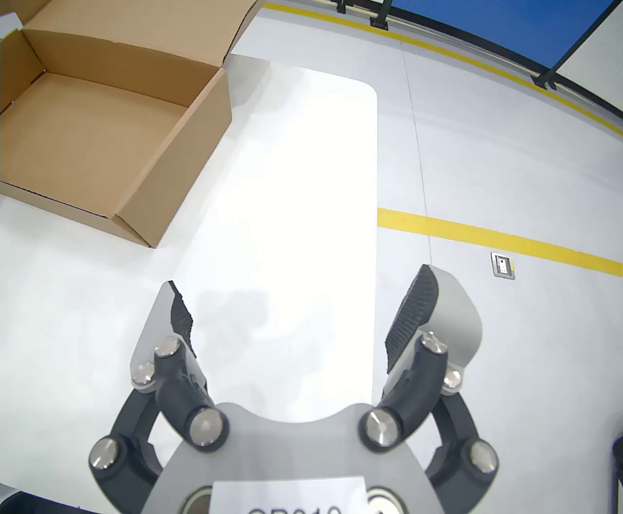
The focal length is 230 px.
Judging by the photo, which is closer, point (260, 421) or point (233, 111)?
point (260, 421)

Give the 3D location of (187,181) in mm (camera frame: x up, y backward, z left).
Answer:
(78, -253, 129)

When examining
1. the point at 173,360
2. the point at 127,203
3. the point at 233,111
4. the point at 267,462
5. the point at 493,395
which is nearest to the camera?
the point at 267,462

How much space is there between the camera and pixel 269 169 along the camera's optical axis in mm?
285

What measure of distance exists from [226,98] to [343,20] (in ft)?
5.489

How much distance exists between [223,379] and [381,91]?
1.418 meters

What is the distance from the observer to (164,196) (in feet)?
0.731

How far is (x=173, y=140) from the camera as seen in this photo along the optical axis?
207 millimetres

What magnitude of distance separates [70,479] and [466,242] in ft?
3.891

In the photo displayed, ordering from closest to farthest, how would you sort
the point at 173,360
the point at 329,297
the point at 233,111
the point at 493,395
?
1. the point at 173,360
2. the point at 329,297
3. the point at 233,111
4. the point at 493,395

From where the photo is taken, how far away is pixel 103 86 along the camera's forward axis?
0.303 meters

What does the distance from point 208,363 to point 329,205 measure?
20.4 cm

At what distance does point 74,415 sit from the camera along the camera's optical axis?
18.0cm

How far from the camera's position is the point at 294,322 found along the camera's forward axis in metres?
0.228

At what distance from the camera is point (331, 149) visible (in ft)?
1.008

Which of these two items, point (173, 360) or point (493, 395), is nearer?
point (173, 360)

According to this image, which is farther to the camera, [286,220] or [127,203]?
[286,220]

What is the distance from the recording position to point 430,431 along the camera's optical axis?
687 millimetres

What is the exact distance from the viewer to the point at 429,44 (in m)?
1.386

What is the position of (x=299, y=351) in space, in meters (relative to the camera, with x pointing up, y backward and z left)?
(-0.092, -0.219, 0.007)

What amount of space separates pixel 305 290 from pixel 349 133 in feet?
0.753

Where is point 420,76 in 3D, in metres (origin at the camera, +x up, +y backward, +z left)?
(0.999, -1.251, -0.648)

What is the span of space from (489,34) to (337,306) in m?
2.112
